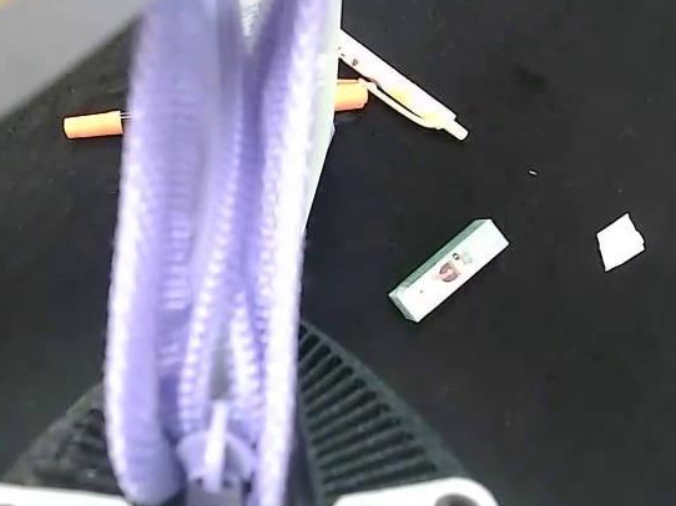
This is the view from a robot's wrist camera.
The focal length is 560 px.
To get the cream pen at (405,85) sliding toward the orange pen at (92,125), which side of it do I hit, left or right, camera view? right
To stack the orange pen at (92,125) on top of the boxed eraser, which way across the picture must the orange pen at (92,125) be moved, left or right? right
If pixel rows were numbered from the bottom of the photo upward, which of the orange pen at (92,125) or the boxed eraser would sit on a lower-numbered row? the boxed eraser
